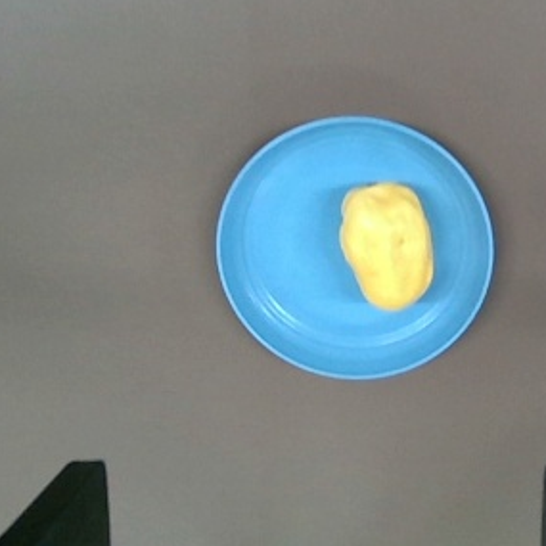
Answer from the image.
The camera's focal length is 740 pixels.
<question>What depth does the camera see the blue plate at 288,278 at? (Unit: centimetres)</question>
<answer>55.2 cm.</answer>
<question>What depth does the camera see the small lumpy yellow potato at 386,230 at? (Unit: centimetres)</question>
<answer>49.1 cm.</answer>
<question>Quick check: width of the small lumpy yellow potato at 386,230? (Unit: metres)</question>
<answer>0.058 m.</answer>
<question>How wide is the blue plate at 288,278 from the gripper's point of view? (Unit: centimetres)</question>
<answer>19.9 cm.</answer>
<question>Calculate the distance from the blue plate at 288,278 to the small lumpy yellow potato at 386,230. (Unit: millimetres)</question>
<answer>101 mm.</answer>
